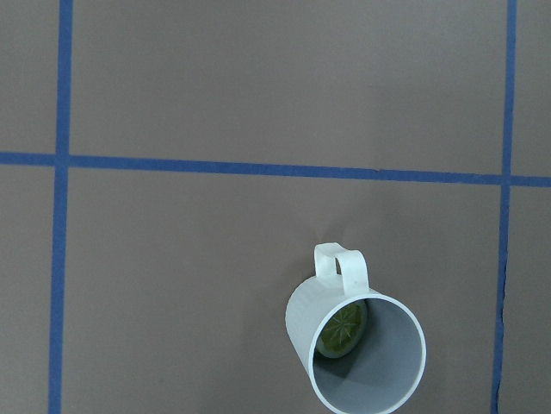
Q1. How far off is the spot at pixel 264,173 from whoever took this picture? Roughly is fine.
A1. approximately 34 centimeters

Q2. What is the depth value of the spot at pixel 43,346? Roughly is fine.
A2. approximately 31 centimeters

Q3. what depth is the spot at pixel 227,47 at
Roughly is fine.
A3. approximately 33 centimeters

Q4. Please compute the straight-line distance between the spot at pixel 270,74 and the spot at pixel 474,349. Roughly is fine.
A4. approximately 31 centimeters

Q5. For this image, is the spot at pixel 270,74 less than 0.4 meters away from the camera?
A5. yes

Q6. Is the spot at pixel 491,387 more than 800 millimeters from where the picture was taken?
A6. no

